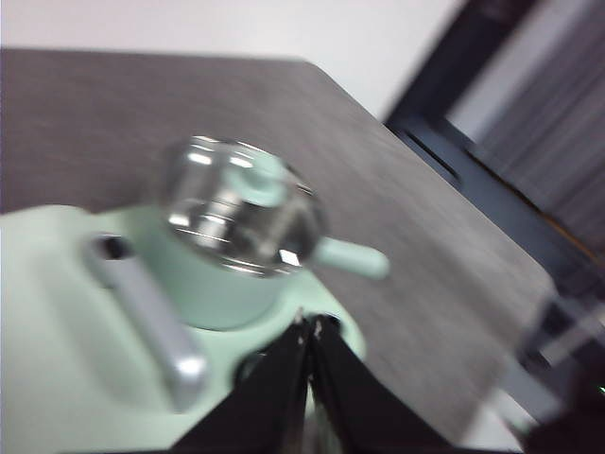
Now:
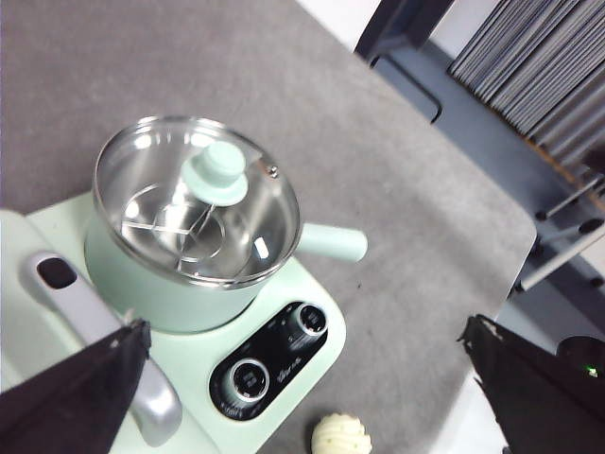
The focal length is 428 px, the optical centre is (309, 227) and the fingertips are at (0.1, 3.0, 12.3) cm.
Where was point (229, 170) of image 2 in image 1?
[273, 175]
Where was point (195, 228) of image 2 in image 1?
[230, 238]
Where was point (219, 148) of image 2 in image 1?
[264, 160]
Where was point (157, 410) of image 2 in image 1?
[187, 370]
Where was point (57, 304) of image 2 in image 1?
[113, 276]
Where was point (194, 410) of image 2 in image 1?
[216, 391]
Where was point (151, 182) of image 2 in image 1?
[196, 195]
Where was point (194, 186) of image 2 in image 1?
[237, 190]
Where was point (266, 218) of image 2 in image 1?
[293, 229]
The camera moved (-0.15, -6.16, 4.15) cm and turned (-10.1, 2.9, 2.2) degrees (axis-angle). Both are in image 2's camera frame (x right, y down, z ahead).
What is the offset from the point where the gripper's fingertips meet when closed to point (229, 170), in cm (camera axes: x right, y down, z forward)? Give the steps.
Same point in image 1: (273, 175)
Lens distortion: small
Without the rotation = (273, 175) rotated by (10.1, -2.9, -2.2) degrees = (246, 97)
Shift in y = 97 - 170 = -73 px
Pixels from centre = 97 - 227 = -130 px
Depth = (focal length * move down - pixels from centre * move ahead) / shift = (428 * (-6.16) - (-130) * 4.15) / (-73) = (-2636.48 - (-539.5)) / (-73) = -2096.98 / (-73) = 28.7 cm
Right of the camera = (x - centre x) * depth / focal length = (229 - 309) * 28.7 / 428 = -5.4 cm
Down from the camera = (y - centre y) * depth / focal length = (170 - 227) * 28.7 / 428 = -3.8 cm
From the fingertips = (right, down, depth) - fingertips = (-5.4, -3.8, 28.7) - (0.1, 3.0, 12.3) = (-5.5, -6.8, 16.4) cm
Between the fingers? no
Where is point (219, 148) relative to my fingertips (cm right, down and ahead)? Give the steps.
Same point in image 1: (264, 160)
Lens distortion: small
Without the rotation = (264, 160) rotated by (10.1, -2.9, -2.2) degrees = (235, 81)
Shift in y = 81 - 148 = -67 px
Pixels from centre = 81 - 227 = -146 px
Depth = (focal length * move down - pixels from centre * move ahead) / shift = (428 * (-6.16) - (-146) * 4.15) / (-67) = (-2636.48 - (-605.9)) / (-67) = -2030.58 / (-67) = 30.3 cm
Right of the camera = (x - centre x) * depth / focal length = (219 - 309) * 30.3 / 428 = -6.4 cm
Down from the camera = (y - centre y) * depth / focal length = (148 - 227) * 30.3 / 428 = -5.6 cm
From the fingertips = (right, down, depth) - fingertips = (-6.4, -5.6, 30.3) - (0.1, 3.0, 12.3) = (-6.5, -8.6, 18.0) cm
Between the fingers? no
